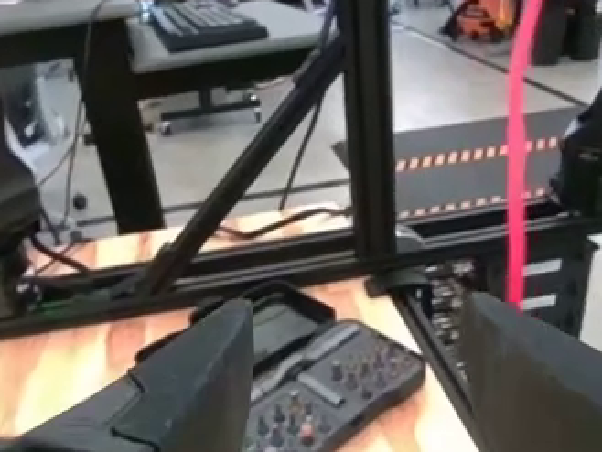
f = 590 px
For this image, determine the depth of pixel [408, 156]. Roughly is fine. 283 centimeters
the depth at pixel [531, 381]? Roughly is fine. 8 centimeters
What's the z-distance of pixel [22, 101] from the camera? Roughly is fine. 217 centimeters
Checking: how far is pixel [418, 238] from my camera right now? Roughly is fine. 60 centimeters
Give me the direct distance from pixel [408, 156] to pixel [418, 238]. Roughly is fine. 229 centimeters
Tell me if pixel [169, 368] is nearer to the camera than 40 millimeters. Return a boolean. false
